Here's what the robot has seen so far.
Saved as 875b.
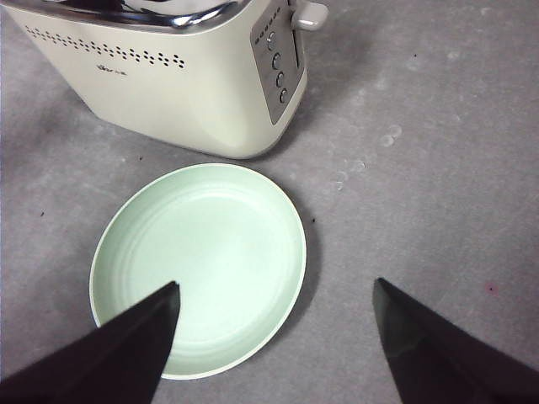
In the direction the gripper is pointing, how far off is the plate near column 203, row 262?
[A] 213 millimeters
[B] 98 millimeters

[A]

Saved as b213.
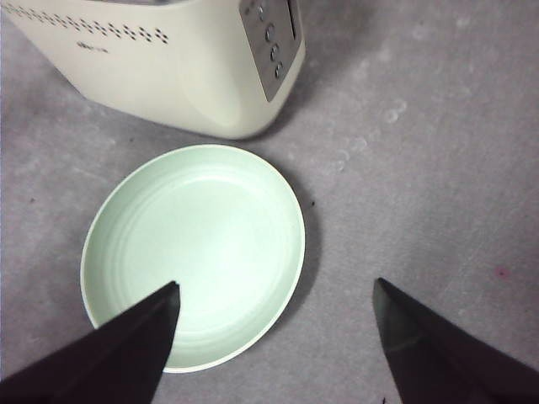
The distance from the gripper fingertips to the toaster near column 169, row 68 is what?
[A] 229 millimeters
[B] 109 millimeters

[A]

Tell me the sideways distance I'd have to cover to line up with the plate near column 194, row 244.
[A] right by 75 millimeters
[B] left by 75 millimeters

[B]

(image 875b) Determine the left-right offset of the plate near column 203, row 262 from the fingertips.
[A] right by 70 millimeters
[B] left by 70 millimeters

[B]

